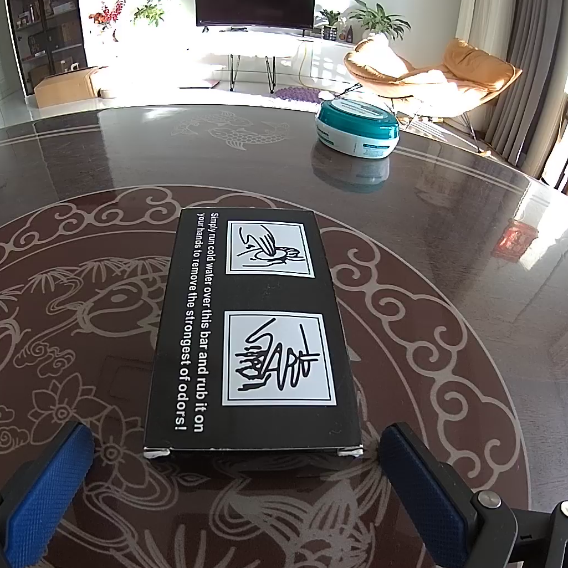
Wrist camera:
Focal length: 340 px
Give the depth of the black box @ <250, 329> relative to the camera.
4.0 in.
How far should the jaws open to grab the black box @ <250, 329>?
2.2 in.
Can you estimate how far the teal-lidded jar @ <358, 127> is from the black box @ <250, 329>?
8.7 in.
